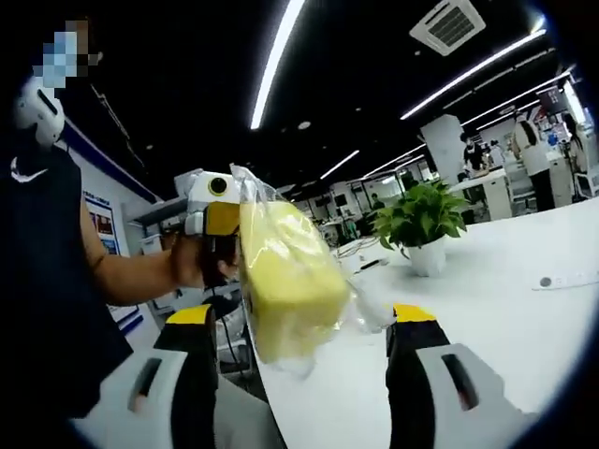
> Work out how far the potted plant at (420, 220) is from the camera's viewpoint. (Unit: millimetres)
527 millimetres.
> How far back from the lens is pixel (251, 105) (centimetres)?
Estimated at 233.8 centimetres.
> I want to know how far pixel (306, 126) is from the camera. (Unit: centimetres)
Maybe 328.3 centimetres.
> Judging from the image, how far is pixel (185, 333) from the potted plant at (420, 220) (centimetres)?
About 62.4 centimetres, straight-line.
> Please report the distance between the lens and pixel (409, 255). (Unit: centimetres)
Roughly 61.9 centimetres.
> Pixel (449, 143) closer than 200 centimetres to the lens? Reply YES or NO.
NO.
